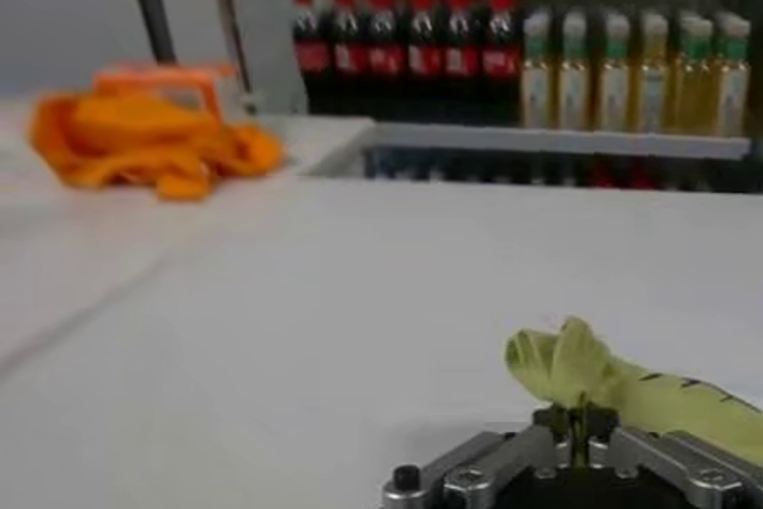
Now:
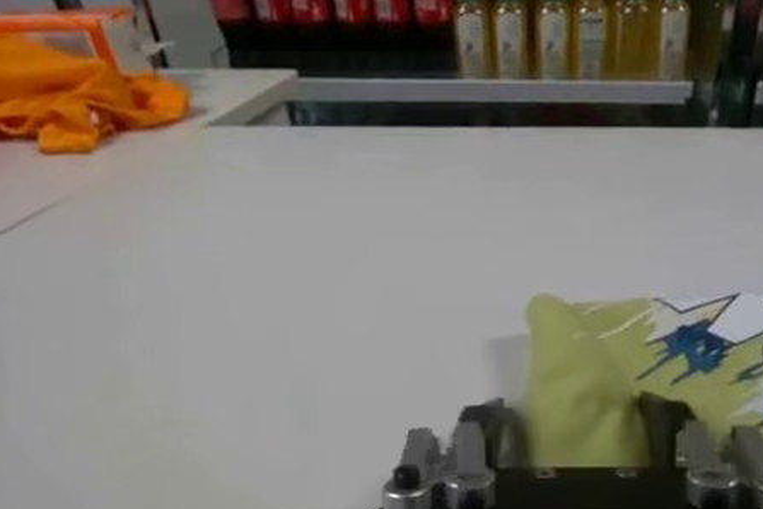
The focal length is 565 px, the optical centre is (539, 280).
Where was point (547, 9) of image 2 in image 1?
[610, 65]
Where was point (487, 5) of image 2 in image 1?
[552, 61]
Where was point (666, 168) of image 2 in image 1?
[740, 238]
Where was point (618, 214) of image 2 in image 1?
[698, 285]
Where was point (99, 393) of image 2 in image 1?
[239, 447]
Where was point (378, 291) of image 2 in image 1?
[478, 356]
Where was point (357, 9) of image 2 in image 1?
[430, 62]
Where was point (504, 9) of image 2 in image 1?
[569, 65]
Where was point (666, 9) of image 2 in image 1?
[727, 68]
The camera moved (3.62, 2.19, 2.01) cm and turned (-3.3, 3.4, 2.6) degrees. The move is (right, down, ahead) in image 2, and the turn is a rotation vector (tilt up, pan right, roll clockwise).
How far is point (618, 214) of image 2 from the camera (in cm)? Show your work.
Same point in image 1: (698, 285)
Lens distortion: small
Corrected for the turn = (698, 285) rotated by (3.3, -3.4, -2.6) degrees = (662, 246)
Shift in x = 662 − 618 = 44 px
Pixels from centre = 662 − 539 = 123 px
Depth = (focal length × move right − pixels from centre × move ahead) ÷ shift = (565 × 3.62 − 123 × 2.01) ÷ 44 = (2045.3 − 247.23) ÷ 44 = 1798.07 ÷ 44 = 40.9 cm
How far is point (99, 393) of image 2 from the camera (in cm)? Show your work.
Same point in image 1: (239, 447)
Lens distortion: small
Corrected for the turn = (239, 447) rotated by (3.3, -3.4, -2.6) degrees = (207, 431)
Shift in x = 207 − 99 = 108 px
Pixels from centre = 207 − 539 = -332 px
Depth = (focal length × move right − pixels from centre × move ahead) ÷ shift = (565 × 3.62 − (-332) × 2.01) ÷ 108 = (2045.3 − (-667.32)) ÷ 108 = 2712.62 ÷ 108 = 25.1 cm
